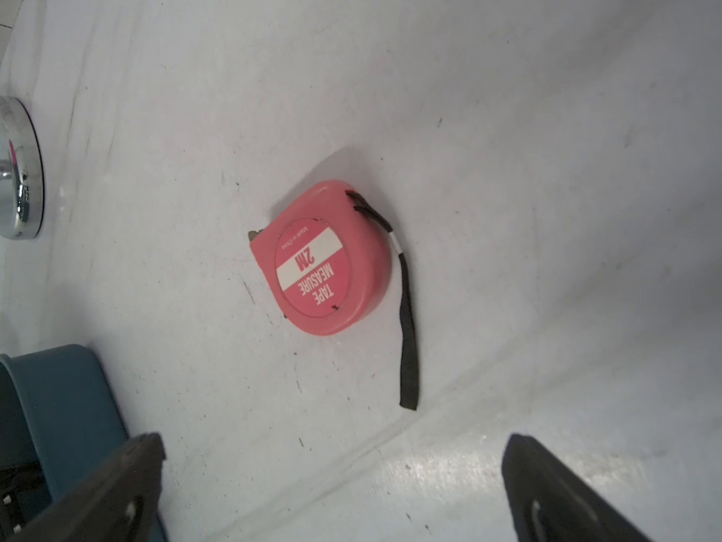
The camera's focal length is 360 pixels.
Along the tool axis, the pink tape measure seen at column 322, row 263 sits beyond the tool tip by 0.073 m.
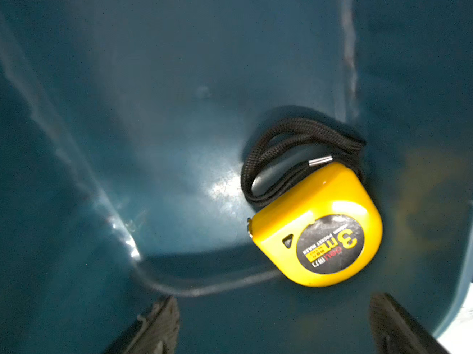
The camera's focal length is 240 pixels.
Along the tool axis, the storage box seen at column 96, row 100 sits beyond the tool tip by 0.042 m.
